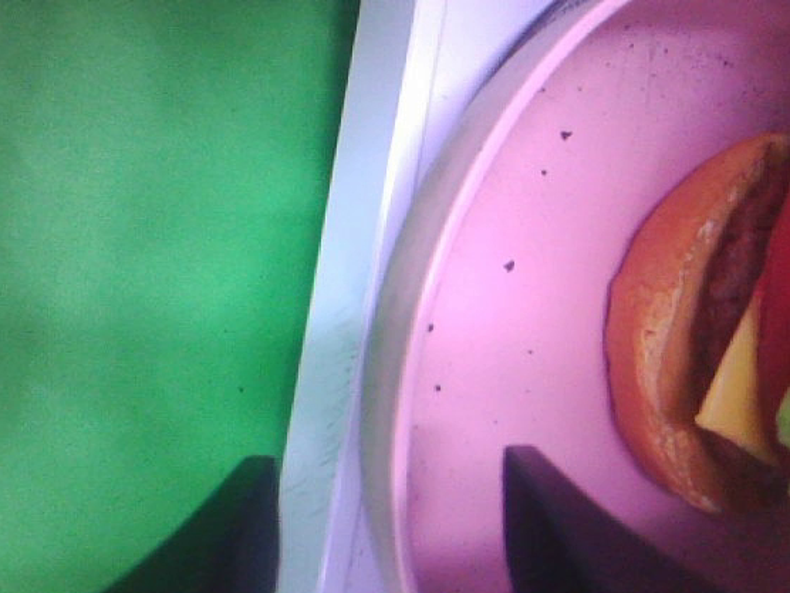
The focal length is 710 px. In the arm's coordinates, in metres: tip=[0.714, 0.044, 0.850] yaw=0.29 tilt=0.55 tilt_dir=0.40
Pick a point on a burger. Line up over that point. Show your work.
Burger: at (739, 312)
Spot straight below the gripper: (203, 363)
Offset right in the image: about 0.098 m
Offset up in the image: about 0.024 m
Image right, in the arm's axes = (cos(yaw), sin(yaw)) = (cos(0.29), sin(0.29)) = (0.958, 0.286)
Image up, in the arm's axes = (-sin(yaw), cos(yaw)) = (-0.286, 0.958)
Move = offset right * image right + offset up * image up = 0.098 * (0.958, 0.286) + 0.024 * (-0.286, 0.958) = (0.087, 0.051) m
New position = tip + move = (0.714, 0.044) + (0.087, 0.051) = (0.801, 0.095) m
Length of the move = sqrt(0.087^2 + 0.051^2) = 0.101 m
Lined up to begin with (within 0.02 m)? 0.101 >= 0.02, so no
